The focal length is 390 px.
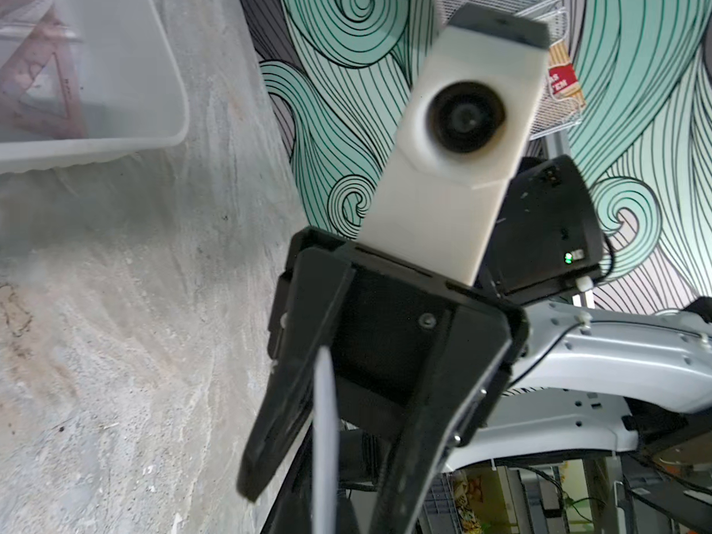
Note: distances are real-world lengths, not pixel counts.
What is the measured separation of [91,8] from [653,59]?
0.693 meters

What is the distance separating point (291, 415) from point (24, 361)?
0.171 m

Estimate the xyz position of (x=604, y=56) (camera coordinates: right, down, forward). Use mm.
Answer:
(348, -278, 616)

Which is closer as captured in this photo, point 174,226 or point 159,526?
point 159,526

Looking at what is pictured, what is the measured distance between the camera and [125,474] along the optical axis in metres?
0.225

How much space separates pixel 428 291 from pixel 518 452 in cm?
35.0

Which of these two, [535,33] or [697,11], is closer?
[535,33]

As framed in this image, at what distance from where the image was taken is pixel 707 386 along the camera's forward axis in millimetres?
316

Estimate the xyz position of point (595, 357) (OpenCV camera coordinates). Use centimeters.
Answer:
(16.9, 6.2, 29.3)

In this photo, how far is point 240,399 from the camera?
364mm

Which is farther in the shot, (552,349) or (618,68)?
(618,68)

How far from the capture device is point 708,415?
33.7 centimetres

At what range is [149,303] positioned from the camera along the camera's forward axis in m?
0.282

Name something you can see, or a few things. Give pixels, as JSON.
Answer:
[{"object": "box", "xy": [10, 152]}]

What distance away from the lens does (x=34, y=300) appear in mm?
199

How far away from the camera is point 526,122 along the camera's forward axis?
0.425ft

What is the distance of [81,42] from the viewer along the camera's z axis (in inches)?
10.81

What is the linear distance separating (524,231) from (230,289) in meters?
0.289
